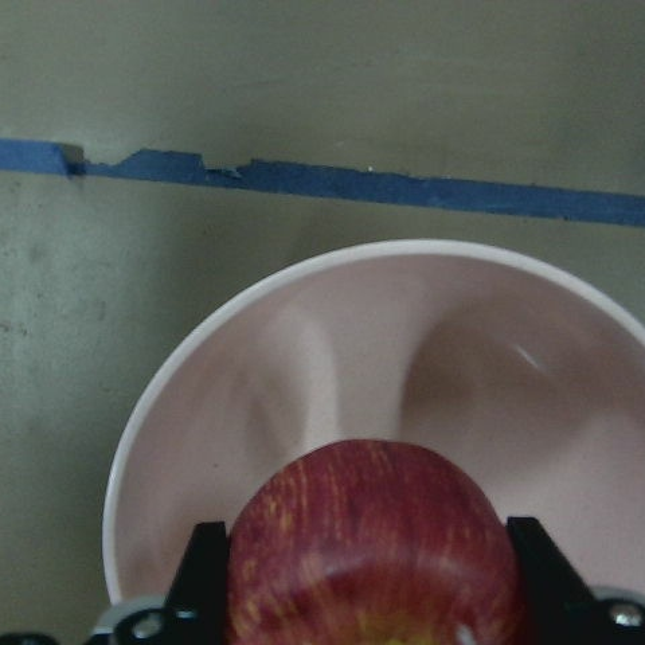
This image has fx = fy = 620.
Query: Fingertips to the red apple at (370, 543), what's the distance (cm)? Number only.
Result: 3.9
